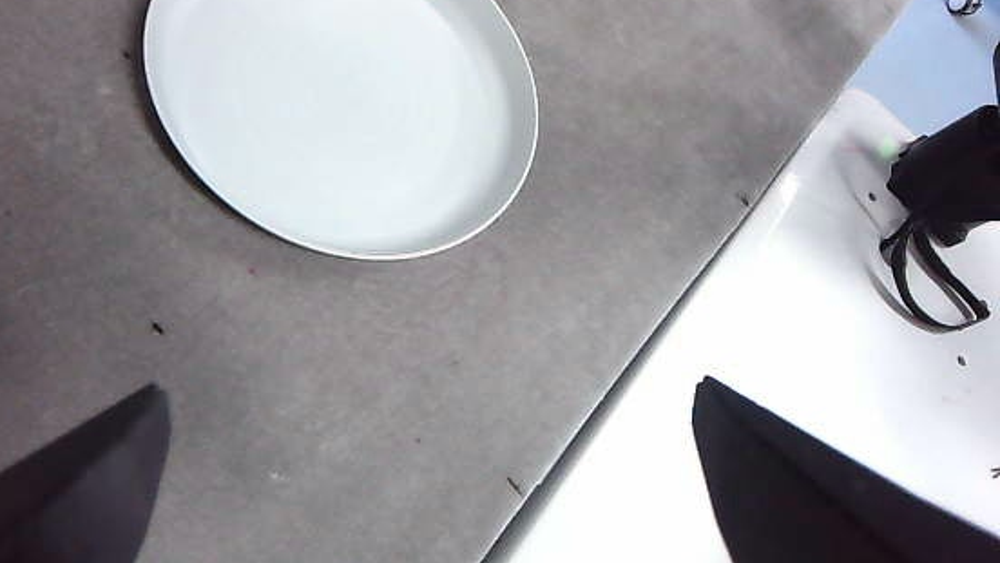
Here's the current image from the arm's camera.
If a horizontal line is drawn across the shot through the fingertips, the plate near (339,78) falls above it.
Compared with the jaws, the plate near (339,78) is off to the left.
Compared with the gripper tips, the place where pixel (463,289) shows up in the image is higher.
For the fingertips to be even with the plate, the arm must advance 11.2 inches.
